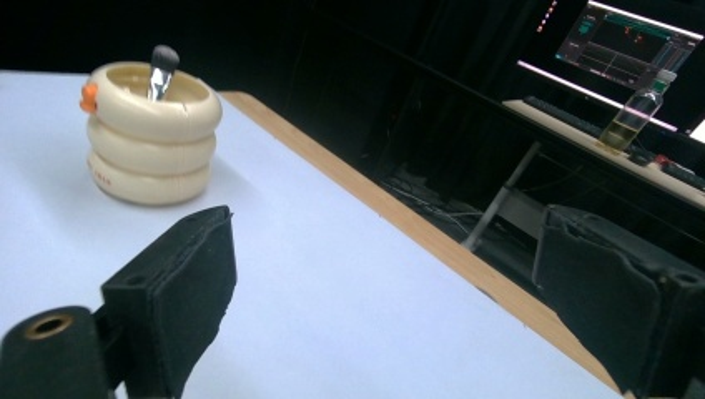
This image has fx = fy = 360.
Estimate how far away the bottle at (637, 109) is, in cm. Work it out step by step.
Real size ≈ 7.6 cm
Opposite edges: (627, 101), (649, 118)
Size in pixels = √((649 − 627)² + (118 − 101)²) = 28 px
Distance = focal length × real size ÷ size in pixels = 360 × 7.6 ÷ 28 = 97.7 cm
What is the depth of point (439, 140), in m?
2.048
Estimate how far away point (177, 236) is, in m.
0.076
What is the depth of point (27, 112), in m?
0.371
